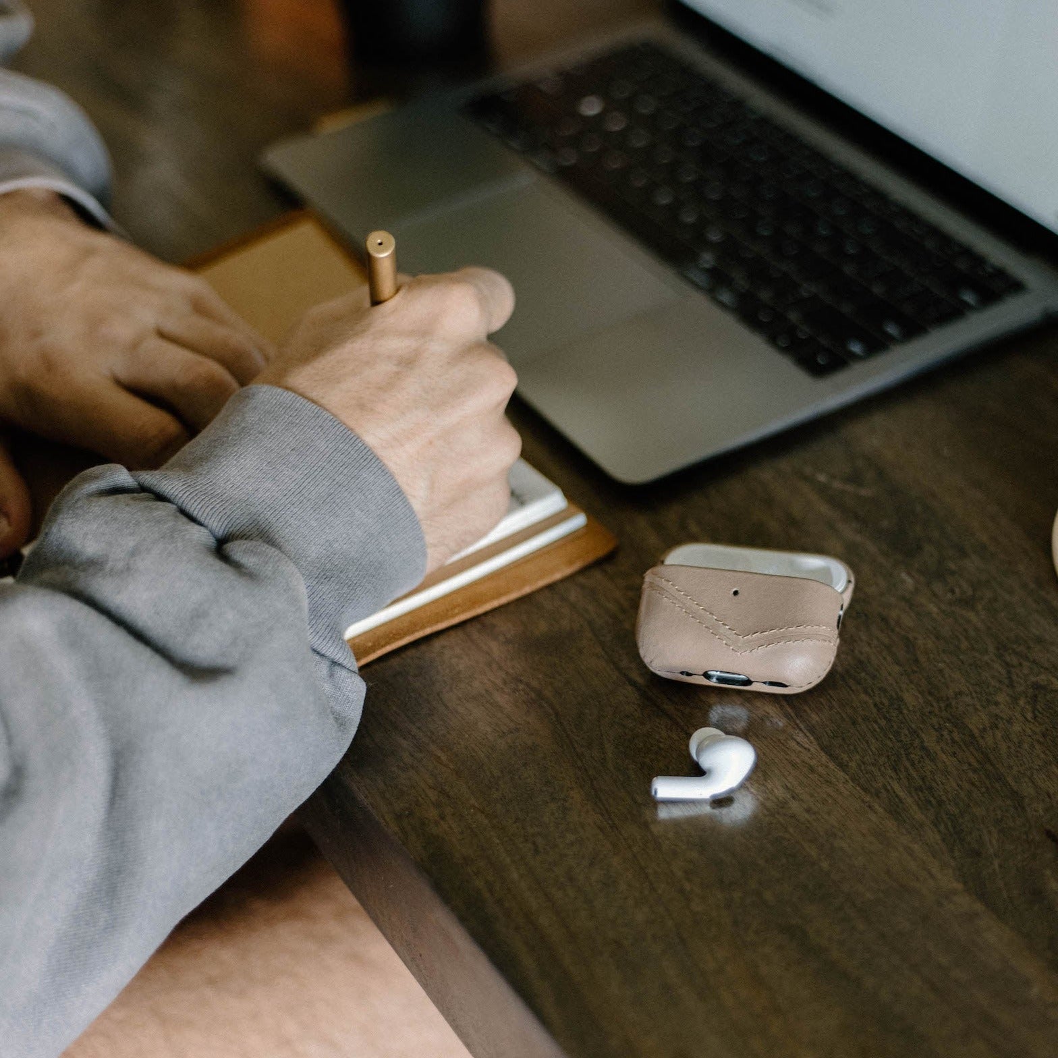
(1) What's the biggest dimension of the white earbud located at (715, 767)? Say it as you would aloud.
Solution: Three centimetres
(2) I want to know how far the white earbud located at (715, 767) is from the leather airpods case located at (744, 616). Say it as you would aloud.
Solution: Five centimetres
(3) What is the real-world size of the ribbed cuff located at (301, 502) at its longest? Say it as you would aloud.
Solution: Eight centimetres
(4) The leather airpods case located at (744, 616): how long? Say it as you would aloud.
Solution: Six centimetres
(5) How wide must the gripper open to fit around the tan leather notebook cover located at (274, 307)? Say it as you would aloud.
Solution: Fifteen centimetres
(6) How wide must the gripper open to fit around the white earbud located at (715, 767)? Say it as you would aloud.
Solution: Two centimetres
